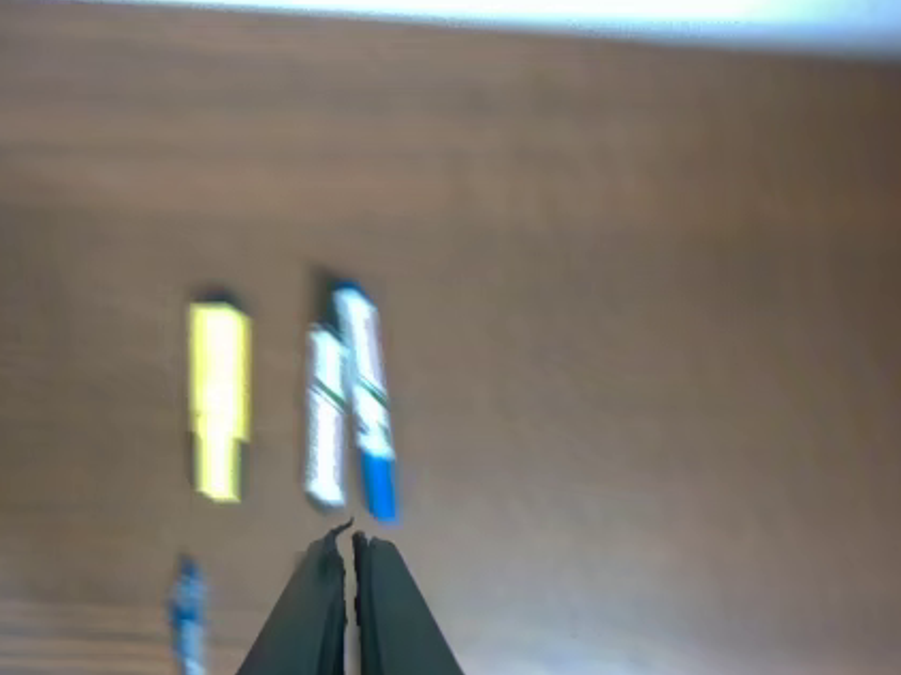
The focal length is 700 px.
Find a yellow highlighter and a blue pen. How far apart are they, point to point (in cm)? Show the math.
Yellow highlighter: at (220, 323), depth ≈ 41.5 cm
Blue pen: at (357, 317), depth ≈ 41.3 cm
Offset across the image ≈ 8.2 cm
Depth offset = 41.5 - 41.3 = 0.2 cm
Total distance = √(offset across the image² + depth offset²) = √(8.2² + 0.2²) = 8.2 cm
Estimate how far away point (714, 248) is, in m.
0.458
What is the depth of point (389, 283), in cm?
43.4
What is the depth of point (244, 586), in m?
0.392
